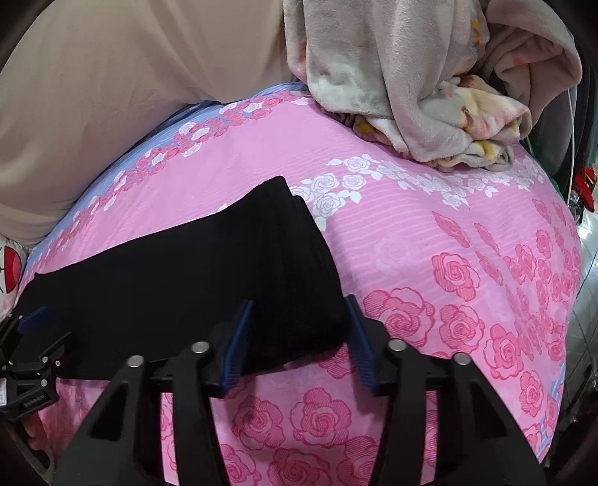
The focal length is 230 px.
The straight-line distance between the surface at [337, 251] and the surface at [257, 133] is 22.0 cm.
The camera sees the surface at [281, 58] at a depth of 31.7 cm.
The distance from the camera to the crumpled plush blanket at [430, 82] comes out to 16.3 cm.
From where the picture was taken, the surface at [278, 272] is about 12.1 cm away.
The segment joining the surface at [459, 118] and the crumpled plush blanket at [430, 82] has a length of 5.5 cm.
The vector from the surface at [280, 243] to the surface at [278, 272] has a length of 1.8 cm.
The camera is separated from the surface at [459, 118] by 18.2 cm.
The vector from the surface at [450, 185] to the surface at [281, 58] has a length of 35.2 cm.
